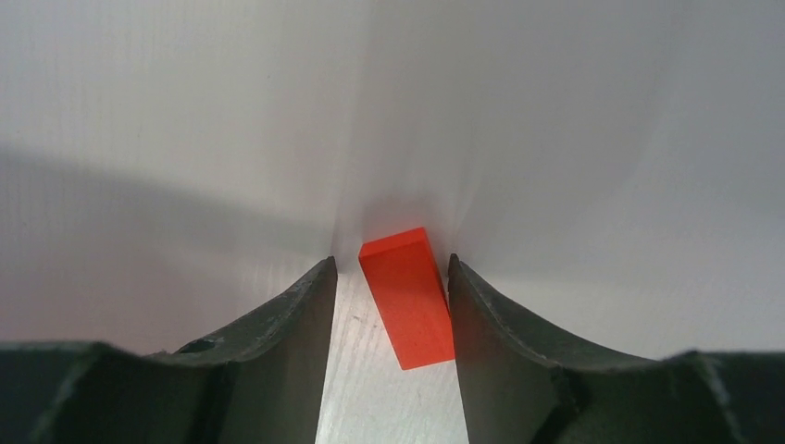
To be in line with the red block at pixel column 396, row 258, the fingertips should slide 2 mm to the right.
The scene depth at the red block is 138 mm.
